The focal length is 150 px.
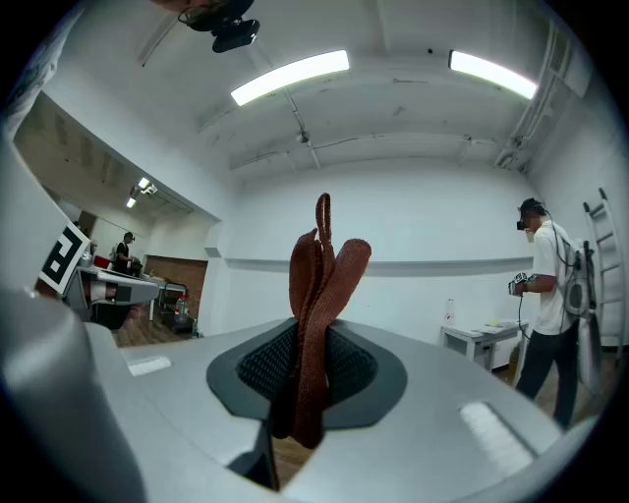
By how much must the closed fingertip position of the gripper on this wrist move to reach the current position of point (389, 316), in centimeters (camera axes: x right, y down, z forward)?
(81.8, 69.6, 131.4)

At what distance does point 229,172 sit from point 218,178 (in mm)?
272

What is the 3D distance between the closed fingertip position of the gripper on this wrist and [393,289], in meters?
1.693

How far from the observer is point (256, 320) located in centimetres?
184.7

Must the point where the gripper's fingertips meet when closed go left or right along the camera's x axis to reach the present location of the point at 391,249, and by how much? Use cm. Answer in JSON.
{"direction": "right", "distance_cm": 84.9}

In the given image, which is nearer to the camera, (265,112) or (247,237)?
(265,112)

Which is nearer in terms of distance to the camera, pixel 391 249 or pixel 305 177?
pixel 391 249

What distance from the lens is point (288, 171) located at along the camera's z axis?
2.347 meters

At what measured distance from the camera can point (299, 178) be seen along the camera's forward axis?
2232 mm

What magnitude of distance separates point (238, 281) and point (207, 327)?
0.883 meters

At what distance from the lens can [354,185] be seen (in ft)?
6.240

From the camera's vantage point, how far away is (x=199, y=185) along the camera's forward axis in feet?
5.978

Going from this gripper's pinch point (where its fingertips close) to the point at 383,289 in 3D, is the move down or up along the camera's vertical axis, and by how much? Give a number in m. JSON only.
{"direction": "down", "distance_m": 0.410}

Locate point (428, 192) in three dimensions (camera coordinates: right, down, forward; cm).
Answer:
(146.4, -71.1, 156.2)

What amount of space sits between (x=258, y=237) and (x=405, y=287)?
201.3cm

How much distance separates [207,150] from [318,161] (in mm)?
1831

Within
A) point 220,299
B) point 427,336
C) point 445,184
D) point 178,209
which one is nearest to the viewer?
point 427,336

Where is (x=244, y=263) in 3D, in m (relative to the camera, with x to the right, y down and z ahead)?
(-1.101, 0.254, 2.194)

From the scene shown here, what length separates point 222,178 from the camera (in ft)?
7.235

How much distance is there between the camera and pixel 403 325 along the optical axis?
134.6 centimetres

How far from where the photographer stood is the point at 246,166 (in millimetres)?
2266

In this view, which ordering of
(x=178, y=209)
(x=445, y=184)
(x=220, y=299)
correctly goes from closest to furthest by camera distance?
(x=445, y=184) → (x=220, y=299) → (x=178, y=209)

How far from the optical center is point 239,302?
201.3 centimetres

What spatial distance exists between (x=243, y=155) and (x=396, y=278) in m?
2.955

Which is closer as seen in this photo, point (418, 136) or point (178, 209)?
point (418, 136)

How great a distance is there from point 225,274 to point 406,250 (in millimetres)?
2573

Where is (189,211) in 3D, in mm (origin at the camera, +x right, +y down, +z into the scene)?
(-3290, -944, 3170)
